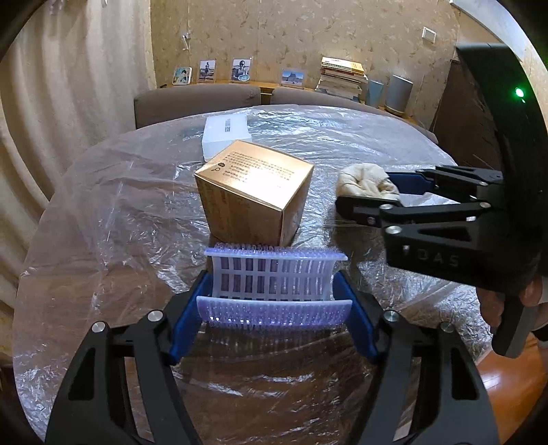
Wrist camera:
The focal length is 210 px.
Operator: Can you estimate how far the white plastic basket at (x=272, y=276) is from the point at (x=226, y=254)?
Robot: Looks like 1.0 inches.
Operator: Tell me how much more distant the point at (x=163, y=124) is than the white plastic basket at (x=272, y=276).
Robot: By about 7.2 inches.
Operator: At what distance from the camera does the point at (x=334, y=88) appear?
Robot: I'd say 36.4 inches.
Operator: Which one is closer to the lens, the point at (x=188, y=94) or the point at (x=441, y=310), in this image?
Robot: Closer: the point at (x=441, y=310)
